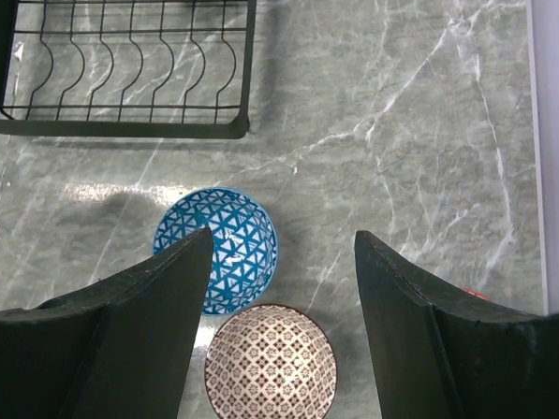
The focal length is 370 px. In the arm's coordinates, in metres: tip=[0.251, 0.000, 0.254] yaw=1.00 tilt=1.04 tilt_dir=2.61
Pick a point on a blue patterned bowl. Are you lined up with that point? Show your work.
Blue patterned bowl: pixel (246, 245)
Going straight down, the gripper lands at: (306, 247)
Gap right in the picture ≈ -0.061 m
Gap up in the picture ≈ 0.001 m
Picture right, in the arm's axes = (cos(yaw), sin(yaw)) = (cos(1.00), sin(1.00)) = (0.540, 0.841)
Picture up, in the arm's axes = (-sin(yaw), cos(yaw)) = (-0.841, 0.540)
Move = gap right * picture right + gap up * picture up = -0.061 * (0.540, 0.841) + 0.001 * (-0.841, 0.540) = (-0.034, -0.051) m
Goal = tip + move = (0.251, 0.000) + (-0.034, -0.051) = (0.217, -0.051) m
Length of the move = sqrt((-0.034)^2 + (-0.051)^2) = 0.061 m
Lined up (within 0.02 m)? 0.061 >= 0.02, so no
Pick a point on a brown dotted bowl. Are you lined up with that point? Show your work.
Brown dotted bowl: pixel (270, 367)
Going straight down, the gripper lands at: (306, 247)
Gap right in the picture ≈ -0.031 m
Gap up in the picture ≈ -0.109 m
Picture right, in the arm's axes = (cos(yaw), sin(yaw)) = (cos(1.00), sin(1.00)) = (0.540, 0.841)
Picture up, in the arm's axes = (-sin(yaw), cos(yaw)) = (-0.841, 0.540)
Move = gap right * picture right + gap up * picture up = -0.031 * (0.540, 0.841) + (-0.109) * (-0.841, 0.540) = (0.075, -0.085) m
Goal = tip + move = (0.251, 0.000) + (0.075, -0.085) = (0.326, -0.085) m
Length of the move = sqrt(0.075^2 + (-0.085)^2) = 0.113 m
Lined up (within 0.02 m)? 0.113 >= 0.02, so no
